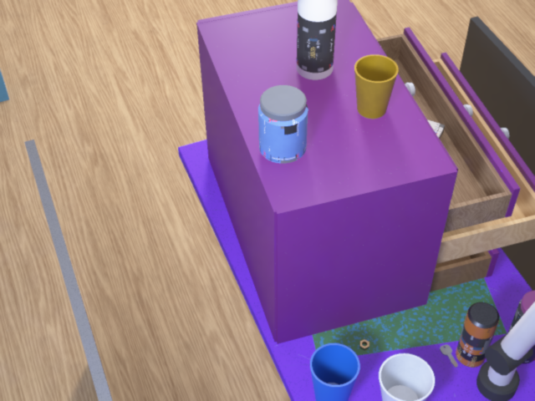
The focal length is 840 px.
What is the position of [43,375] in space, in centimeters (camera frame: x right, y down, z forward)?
(-61.1, 47.8, 228.6)

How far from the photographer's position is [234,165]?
4.980 feet

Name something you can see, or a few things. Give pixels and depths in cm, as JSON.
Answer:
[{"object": "jar", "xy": [282, 124], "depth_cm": 125.6}, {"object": "cup", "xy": [374, 92], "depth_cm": 133.7}]

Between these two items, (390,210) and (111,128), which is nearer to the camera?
(390,210)

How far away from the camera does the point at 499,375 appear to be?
140.4cm

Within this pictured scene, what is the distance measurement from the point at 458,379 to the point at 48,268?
4.780ft

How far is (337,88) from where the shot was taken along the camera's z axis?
4.729 ft

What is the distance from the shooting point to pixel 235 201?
1605 millimetres

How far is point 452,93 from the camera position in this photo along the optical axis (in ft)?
5.196

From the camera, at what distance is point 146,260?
2547mm

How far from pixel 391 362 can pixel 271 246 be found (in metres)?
0.294

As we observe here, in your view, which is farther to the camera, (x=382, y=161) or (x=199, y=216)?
(x=199, y=216)

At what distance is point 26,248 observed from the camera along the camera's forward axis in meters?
2.582

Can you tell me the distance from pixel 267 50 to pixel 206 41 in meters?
0.114

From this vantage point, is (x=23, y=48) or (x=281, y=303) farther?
(x=23, y=48)

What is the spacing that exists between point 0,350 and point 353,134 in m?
1.419

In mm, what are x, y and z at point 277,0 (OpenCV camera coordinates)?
(43, -823, 3439)

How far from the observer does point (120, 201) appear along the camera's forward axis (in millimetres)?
2707
